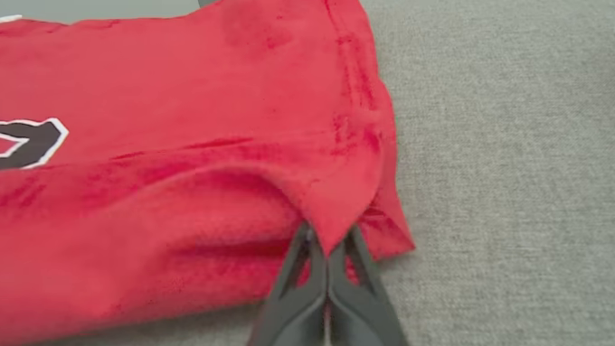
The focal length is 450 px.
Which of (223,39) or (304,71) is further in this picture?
(223,39)

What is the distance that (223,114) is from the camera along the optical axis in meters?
0.185

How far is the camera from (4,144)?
187 millimetres

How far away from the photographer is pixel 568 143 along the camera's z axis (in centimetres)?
16.1

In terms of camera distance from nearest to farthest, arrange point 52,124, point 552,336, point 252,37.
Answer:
point 552,336
point 52,124
point 252,37

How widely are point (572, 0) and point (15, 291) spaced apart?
0.994ft

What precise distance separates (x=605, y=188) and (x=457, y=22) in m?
0.142

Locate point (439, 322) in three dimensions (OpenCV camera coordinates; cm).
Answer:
(3.5, 4.0, 11.7)

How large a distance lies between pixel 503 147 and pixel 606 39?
0.108m

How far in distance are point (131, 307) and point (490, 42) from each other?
0.203 meters

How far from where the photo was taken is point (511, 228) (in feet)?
0.446

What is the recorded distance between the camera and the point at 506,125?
0.567 feet

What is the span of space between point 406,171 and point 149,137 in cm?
10.1

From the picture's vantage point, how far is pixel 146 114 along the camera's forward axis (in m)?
0.194

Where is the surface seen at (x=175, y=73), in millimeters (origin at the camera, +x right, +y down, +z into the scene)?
(-64, -49, 221)

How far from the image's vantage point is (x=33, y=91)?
224 mm

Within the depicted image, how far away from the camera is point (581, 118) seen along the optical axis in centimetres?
17.1

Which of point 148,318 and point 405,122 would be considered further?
point 405,122

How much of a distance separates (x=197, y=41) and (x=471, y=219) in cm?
17.8

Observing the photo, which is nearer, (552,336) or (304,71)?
(552,336)

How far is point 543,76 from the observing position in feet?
0.645

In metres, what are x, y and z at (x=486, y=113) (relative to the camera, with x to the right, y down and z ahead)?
(0.072, -0.024, 0.180)

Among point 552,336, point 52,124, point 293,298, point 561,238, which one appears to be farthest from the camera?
point 52,124
